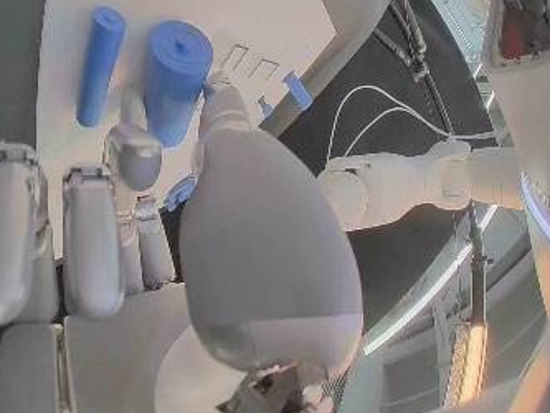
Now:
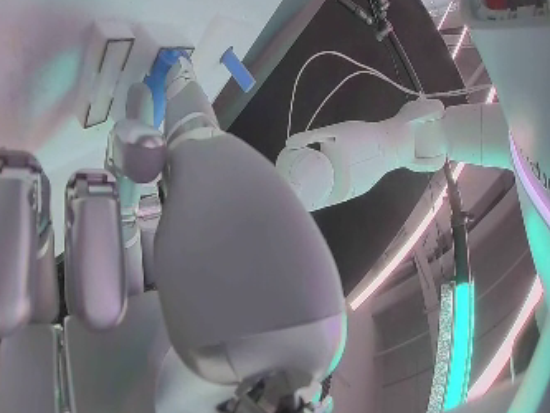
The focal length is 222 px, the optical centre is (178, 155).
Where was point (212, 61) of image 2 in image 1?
[278, 81]
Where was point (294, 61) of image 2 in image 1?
[336, 92]
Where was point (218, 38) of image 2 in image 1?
[286, 59]
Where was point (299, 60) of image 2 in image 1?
[342, 91]
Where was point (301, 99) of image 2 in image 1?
[342, 127]
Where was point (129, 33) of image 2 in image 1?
[244, 41]
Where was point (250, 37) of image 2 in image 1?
[306, 62]
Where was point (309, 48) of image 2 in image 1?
[351, 81]
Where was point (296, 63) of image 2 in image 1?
[337, 94]
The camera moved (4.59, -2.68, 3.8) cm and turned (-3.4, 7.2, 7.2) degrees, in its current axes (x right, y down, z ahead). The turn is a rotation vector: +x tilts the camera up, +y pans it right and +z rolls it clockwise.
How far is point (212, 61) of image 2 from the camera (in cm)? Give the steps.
Match in image 1: (278, 81)
Lens distortion: too large to triangulate
Depth ≈ 23.8 cm
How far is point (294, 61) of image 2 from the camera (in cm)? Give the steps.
Match in image 1: (336, 92)
Lens distortion: too large to triangulate
Depth ≈ 62.3 cm
